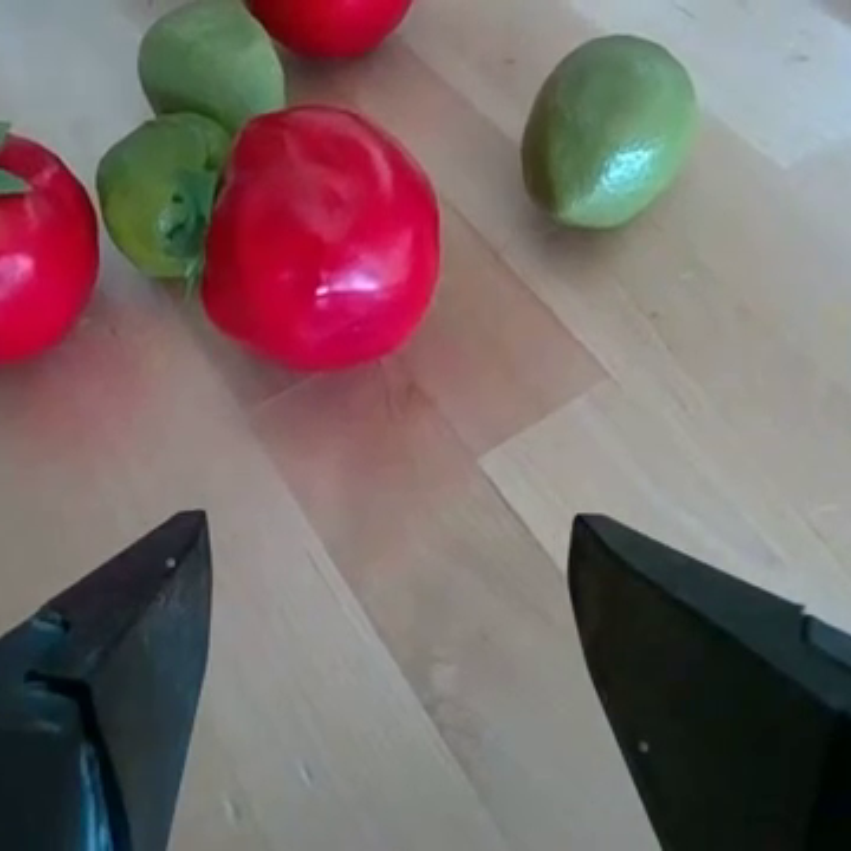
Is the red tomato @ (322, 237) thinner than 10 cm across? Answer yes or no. Yes.
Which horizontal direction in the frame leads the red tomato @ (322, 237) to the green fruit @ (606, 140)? Right.
